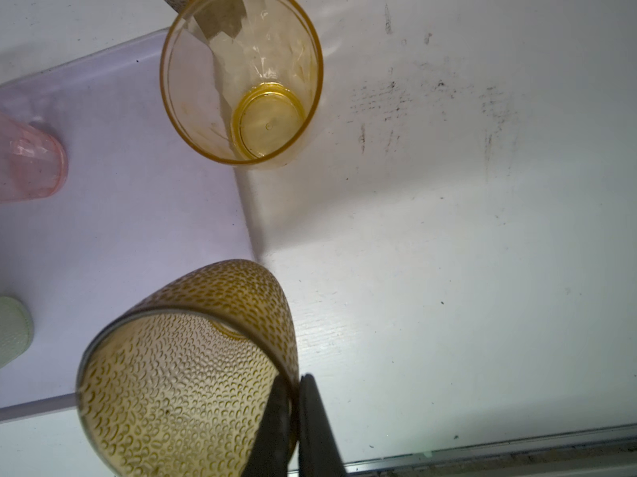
camera depth of the point at column 392, row 202 = 223 mm.
camera depth of the point at column 488, row 417 = 242 mm.
camera depth of the point at column 128, row 379 = 95 mm.
camera depth of the point at column 556, row 208 = 224 mm.
camera depth of the point at column 459, row 372 = 238 mm.
